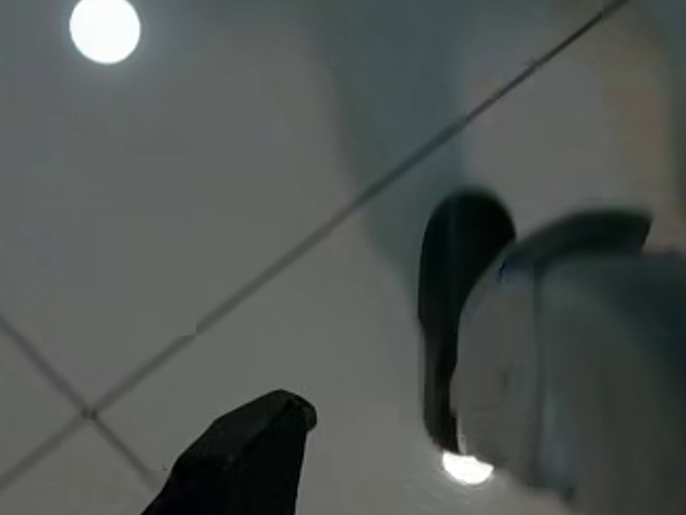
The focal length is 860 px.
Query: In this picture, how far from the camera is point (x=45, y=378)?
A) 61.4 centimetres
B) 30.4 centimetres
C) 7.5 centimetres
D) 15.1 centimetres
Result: A
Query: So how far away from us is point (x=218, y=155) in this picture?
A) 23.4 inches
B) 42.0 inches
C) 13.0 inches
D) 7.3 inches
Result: A
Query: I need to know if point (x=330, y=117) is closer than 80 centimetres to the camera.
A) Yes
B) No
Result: A
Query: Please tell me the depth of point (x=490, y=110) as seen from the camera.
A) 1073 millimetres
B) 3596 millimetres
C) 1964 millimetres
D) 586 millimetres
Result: D
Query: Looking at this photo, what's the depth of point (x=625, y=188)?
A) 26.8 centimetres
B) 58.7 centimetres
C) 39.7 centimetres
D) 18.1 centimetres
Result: B
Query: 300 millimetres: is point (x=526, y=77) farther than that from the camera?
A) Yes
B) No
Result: A
